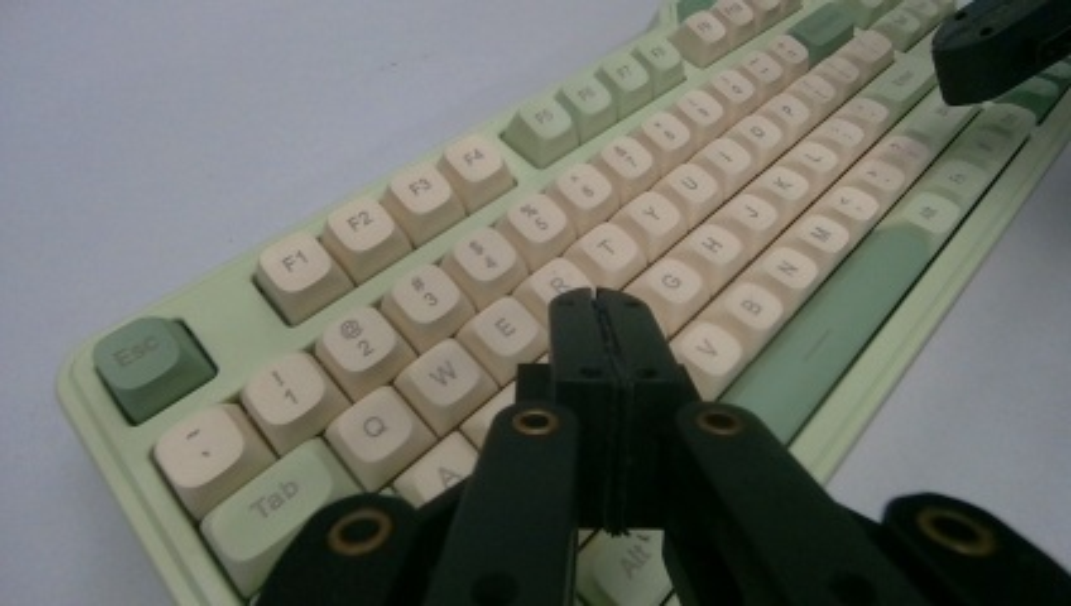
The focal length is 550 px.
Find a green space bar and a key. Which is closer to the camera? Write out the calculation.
Green space bar: pixel (786, 382), depth ≈ 13.3 cm
Key: pixel (210, 453), depth ≈ 11.0 cm
Depths: 11.0 < 13.3
Closer to the camera: key
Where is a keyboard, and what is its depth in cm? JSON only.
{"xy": [746, 175], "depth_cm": 17.5}
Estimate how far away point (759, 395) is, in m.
0.13
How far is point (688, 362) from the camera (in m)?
0.13
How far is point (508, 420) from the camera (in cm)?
7.0
